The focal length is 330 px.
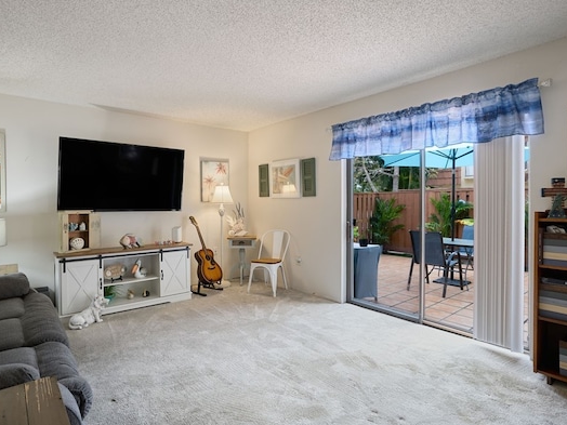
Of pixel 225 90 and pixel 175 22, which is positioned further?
pixel 225 90

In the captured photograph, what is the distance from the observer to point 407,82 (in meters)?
3.41

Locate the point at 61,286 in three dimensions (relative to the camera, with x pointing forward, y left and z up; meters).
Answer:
(3.38, 2.35, -0.78)

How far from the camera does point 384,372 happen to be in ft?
8.03

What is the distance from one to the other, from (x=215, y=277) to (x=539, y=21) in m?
4.18

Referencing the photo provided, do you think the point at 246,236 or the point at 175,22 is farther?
the point at 246,236

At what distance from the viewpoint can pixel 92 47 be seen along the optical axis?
2457 mm

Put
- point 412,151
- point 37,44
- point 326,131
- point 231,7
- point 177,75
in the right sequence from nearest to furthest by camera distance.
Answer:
point 231,7 < point 37,44 < point 177,75 < point 412,151 < point 326,131

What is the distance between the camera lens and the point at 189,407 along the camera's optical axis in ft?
6.57

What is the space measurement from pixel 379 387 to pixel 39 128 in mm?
4269

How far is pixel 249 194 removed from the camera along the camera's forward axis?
553 centimetres

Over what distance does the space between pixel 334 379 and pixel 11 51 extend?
348 cm

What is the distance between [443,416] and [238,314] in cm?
222

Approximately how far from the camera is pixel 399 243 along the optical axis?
4171 millimetres

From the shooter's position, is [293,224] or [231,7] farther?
[293,224]

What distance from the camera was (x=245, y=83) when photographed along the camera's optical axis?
3.32 metres

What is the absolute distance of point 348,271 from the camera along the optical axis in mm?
4202

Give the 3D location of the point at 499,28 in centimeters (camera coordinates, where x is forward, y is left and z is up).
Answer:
(237, -148, 127)

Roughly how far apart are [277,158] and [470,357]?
338 cm

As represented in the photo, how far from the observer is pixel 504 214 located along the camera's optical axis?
281cm

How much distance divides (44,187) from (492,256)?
182 inches

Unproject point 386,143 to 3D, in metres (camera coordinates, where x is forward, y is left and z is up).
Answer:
(3.58, -1.09, 0.74)

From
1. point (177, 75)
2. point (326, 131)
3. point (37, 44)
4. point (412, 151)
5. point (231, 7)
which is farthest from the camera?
point (326, 131)
